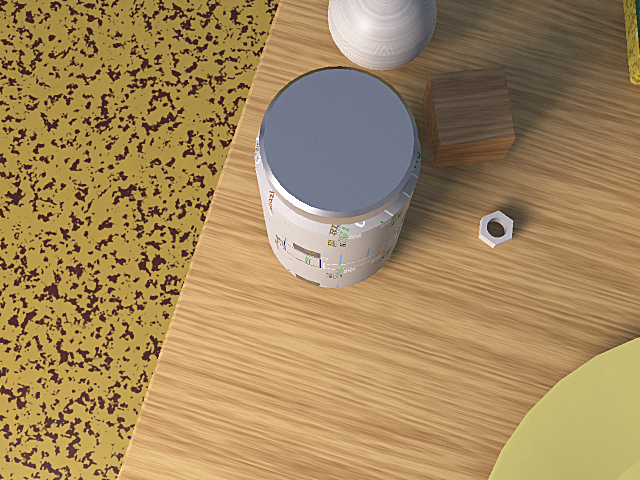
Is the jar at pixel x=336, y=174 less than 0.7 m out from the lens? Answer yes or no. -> yes
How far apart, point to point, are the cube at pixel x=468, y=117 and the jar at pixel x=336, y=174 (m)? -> Around 0.137 m, point to point.
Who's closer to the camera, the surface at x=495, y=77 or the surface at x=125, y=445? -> Going with the surface at x=495, y=77.
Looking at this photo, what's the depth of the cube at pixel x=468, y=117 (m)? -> The depth is 0.530 m.
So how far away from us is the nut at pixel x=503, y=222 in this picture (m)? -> Maybe 0.552 m.
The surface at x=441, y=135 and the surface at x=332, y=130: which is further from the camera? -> The surface at x=441, y=135.
